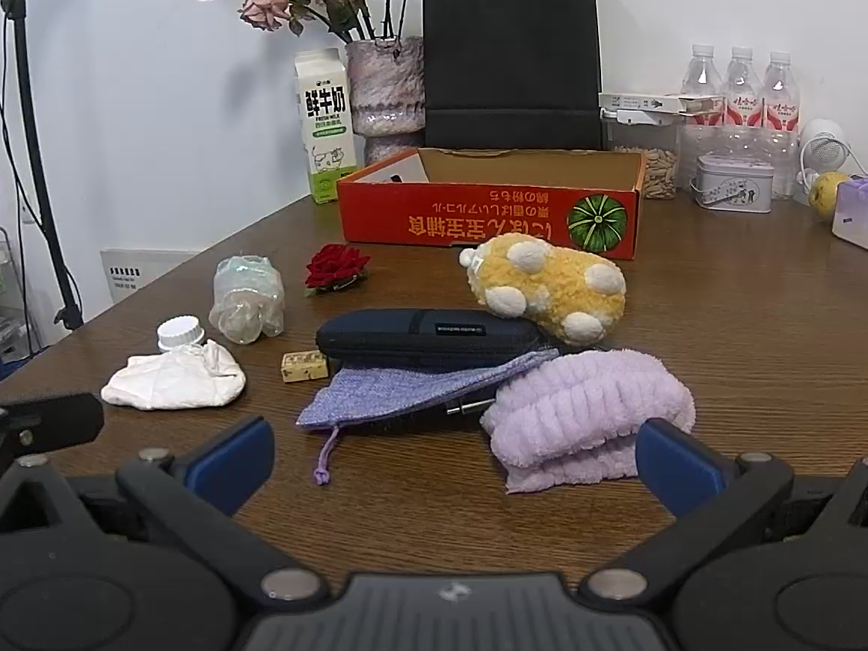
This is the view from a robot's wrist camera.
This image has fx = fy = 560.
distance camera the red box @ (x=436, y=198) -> 57.3 centimeters
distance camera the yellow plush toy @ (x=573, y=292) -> 34.0 centimeters
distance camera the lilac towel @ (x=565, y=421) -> 24.3 centimeters
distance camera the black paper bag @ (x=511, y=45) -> 71.8 centimeters
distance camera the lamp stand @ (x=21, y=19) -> 62.9 centimeters
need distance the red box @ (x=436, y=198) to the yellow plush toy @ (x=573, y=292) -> 26.9 centimeters
